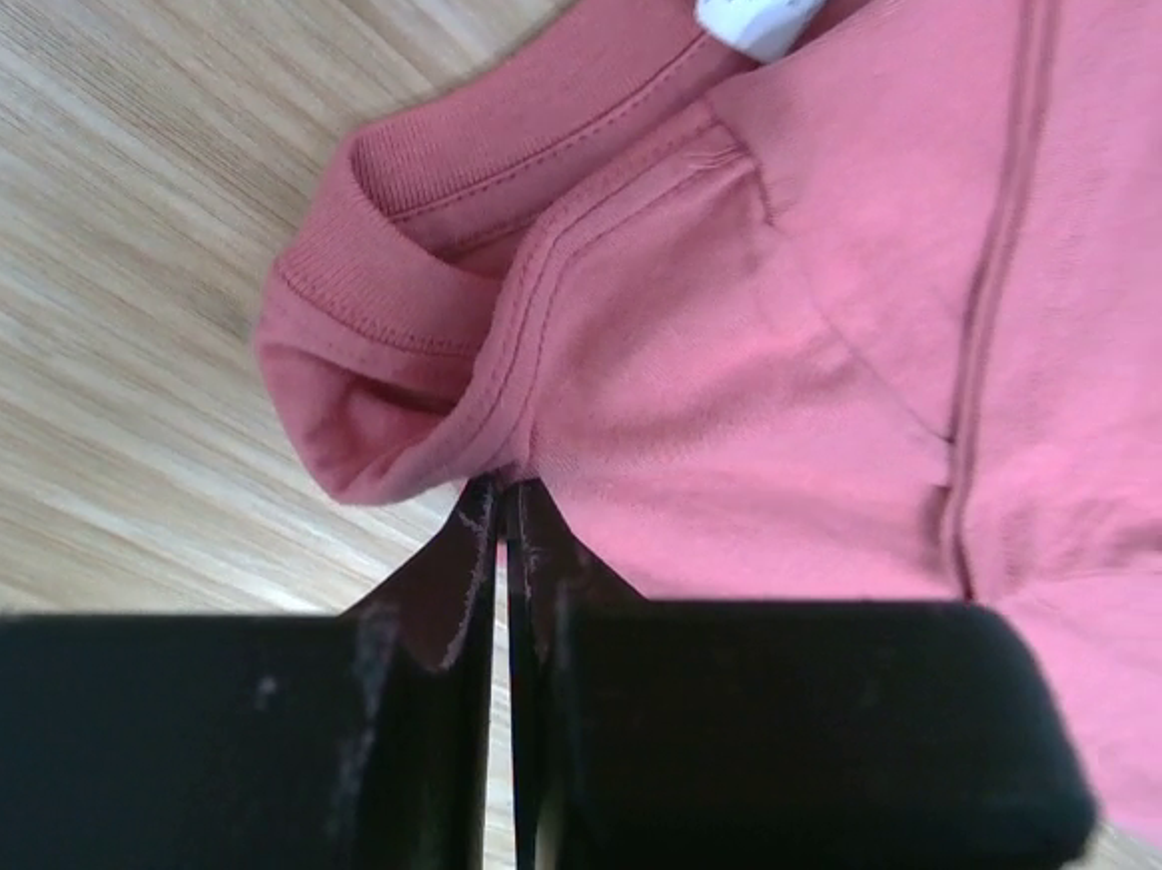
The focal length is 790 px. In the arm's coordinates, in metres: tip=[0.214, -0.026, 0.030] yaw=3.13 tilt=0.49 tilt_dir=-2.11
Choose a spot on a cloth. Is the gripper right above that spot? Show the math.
Cloth: at (809, 320)
Going straight down, the gripper lands at: (488, 451)
Offset right in the picture ≈ 0.068 m
Offset up in the picture ≈ 0.025 m
Picture right, in the arm's axes = (cos(yaw), sin(yaw)) = (cos(3.13), sin(3.13)) = (-1.000, 0.012)
Picture up, in the arm's axes = (-sin(yaw), cos(yaw)) = (-0.012, -1.000)
Move = offset right × picture right + offset up × picture up = 0.068 × (-1.000, 0.012) + 0.025 × (-0.012, -1.000) = (-0.068, -0.024) m
New position = tip + move = (0.214, -0.026) + (-0.068, -0.024) = (0.146, -0.050) m
Length of the move = √((-0.068)² + (-0.024)²) = 0.072 m
Lined up (within 0.02 m)? 0.072 ≥ 0.02, so no
